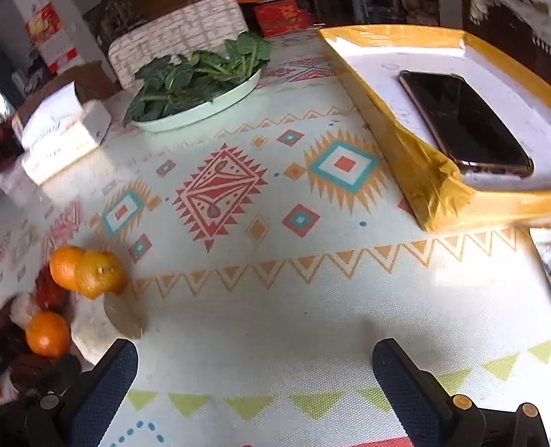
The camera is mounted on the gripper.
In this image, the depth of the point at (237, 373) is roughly 12 cm.
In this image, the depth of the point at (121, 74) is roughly 69 cm.
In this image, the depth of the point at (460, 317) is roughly 11 cm.
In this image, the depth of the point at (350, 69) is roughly 20 cm.
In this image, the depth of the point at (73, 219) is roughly 24 cm.
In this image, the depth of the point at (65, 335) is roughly 14 cm.
